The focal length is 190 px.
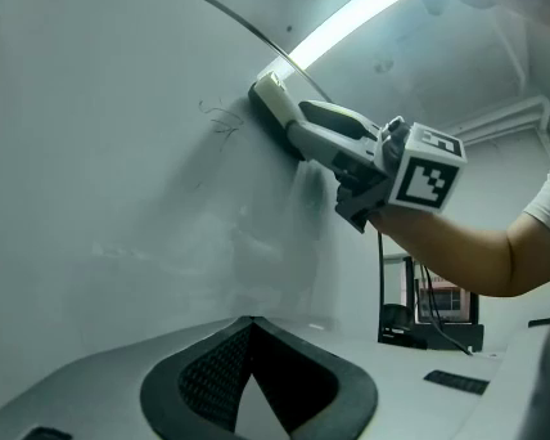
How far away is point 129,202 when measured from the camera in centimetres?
11.0

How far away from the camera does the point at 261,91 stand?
186 millimetres

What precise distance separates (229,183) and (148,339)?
143 mm

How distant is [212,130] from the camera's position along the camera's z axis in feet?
0.565

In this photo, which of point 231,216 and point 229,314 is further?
point 231,216

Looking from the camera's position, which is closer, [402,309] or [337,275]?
[337,275]

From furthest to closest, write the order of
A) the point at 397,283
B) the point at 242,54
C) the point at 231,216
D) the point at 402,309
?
the point at 397,283
the point at 402,309
the point at 242,54
the point at 231,216

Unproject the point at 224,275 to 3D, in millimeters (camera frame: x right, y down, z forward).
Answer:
(-41, 47, 153)

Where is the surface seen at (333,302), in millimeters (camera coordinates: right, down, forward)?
(86, 119, 266)

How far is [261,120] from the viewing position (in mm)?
228

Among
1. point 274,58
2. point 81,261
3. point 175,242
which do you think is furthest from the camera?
point 274,58

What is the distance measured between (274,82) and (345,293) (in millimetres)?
305

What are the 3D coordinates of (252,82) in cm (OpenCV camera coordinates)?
(-2.7, -18.9, 23.4)

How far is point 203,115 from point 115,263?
0.501 ft

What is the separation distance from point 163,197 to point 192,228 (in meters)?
0.032

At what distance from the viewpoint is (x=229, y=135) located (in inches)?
7.33

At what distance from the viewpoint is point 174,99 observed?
5.78 inches

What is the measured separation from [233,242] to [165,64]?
0.190 metres

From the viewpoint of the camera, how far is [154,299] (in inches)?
4.35

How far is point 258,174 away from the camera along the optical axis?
20.6cm

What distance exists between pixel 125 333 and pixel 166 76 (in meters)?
0.220

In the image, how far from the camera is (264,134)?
0.226 m
